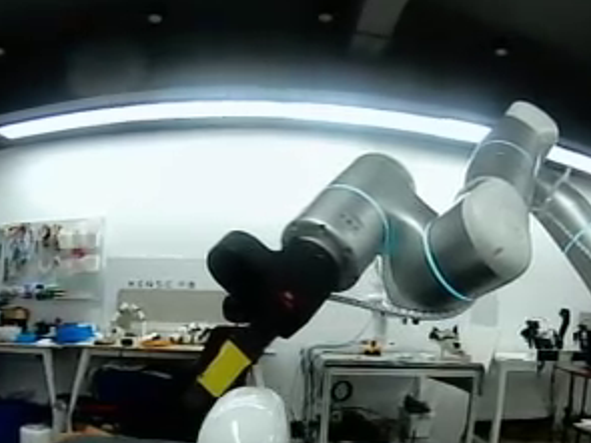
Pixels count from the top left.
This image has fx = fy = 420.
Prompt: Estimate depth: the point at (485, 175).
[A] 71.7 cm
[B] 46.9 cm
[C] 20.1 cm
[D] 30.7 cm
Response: [B] 46.9 cm

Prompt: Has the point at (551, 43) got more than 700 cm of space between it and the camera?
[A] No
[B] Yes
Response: [A] No

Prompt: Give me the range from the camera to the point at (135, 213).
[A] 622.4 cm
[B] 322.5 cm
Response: [B] 322.5 cm

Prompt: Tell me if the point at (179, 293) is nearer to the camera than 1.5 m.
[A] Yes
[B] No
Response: [B] No

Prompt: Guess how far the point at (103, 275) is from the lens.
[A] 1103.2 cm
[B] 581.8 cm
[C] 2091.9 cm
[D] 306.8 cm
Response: [D] 306.8 cm

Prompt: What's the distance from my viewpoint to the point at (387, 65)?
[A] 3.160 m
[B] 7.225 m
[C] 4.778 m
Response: [A] 3.160 m

